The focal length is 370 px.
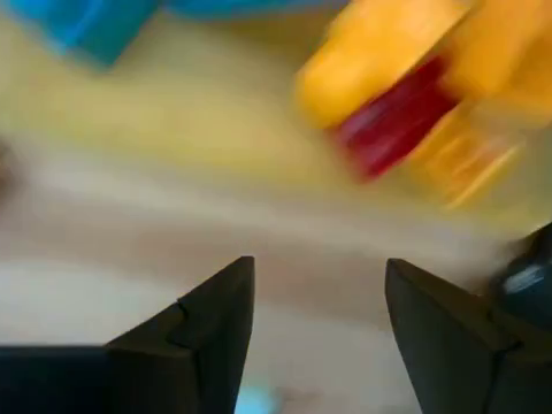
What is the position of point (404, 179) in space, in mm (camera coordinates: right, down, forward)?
(69, -14, 199)

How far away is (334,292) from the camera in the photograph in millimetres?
206

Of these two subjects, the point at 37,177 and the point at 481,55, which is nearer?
the point at 481,55

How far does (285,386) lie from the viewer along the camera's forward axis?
0.693ft

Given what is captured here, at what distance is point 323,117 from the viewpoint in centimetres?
14.7

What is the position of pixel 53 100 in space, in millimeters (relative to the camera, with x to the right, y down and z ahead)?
(-112, -54, 191)

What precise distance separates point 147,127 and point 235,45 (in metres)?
0.061

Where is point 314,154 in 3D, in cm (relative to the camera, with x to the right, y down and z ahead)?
(2.0, -2.7, 19.7)

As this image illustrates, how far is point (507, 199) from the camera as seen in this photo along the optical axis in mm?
197

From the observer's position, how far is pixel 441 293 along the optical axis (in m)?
0.079

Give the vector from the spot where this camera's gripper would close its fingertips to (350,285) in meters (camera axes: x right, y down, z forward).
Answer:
(0.027, 0.025, 0.097)

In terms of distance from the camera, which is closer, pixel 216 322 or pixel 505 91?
pixel 216 322

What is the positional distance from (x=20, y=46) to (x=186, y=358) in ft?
0.661

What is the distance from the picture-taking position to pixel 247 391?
8.15 inches

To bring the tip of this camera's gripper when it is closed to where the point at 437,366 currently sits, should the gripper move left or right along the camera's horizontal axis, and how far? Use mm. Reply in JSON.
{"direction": "right", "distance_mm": 20}

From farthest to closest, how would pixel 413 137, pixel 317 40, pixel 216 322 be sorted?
pixel 317 40
pixel 413 137
pixel 216 322

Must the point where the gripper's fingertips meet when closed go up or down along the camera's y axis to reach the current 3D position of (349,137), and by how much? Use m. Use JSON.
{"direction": "up", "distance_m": 0.051}

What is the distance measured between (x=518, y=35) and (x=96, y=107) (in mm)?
187

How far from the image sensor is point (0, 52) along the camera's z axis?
0.616ft

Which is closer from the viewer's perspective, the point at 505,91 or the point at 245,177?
the point at 505,91

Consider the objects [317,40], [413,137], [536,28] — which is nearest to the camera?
[536,28]

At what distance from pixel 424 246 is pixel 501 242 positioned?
44 mm

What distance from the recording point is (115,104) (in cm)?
19.2

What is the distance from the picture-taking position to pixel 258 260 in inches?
7.98

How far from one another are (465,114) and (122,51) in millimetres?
164

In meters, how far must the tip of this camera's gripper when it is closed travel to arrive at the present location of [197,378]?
0.056

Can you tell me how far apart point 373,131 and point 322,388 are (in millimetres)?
145
